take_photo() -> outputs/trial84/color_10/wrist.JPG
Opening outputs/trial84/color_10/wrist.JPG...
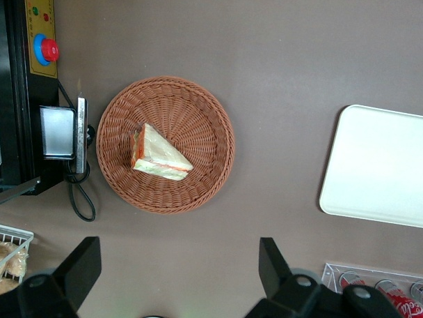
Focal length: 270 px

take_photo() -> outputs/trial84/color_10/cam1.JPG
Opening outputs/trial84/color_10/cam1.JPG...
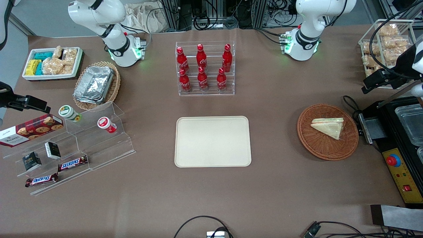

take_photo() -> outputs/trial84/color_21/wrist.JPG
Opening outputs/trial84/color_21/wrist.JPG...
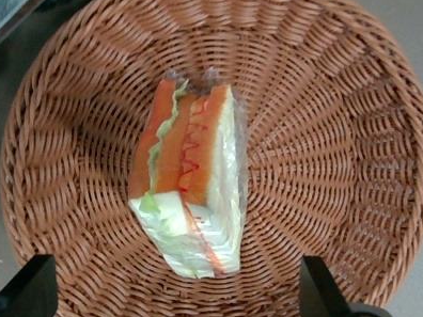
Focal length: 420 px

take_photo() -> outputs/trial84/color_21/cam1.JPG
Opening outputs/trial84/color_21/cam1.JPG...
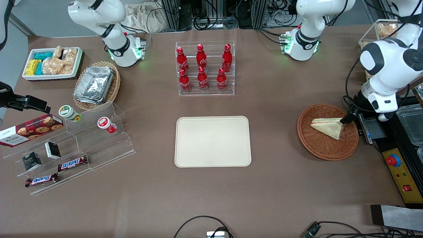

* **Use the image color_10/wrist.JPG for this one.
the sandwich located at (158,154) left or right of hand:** left
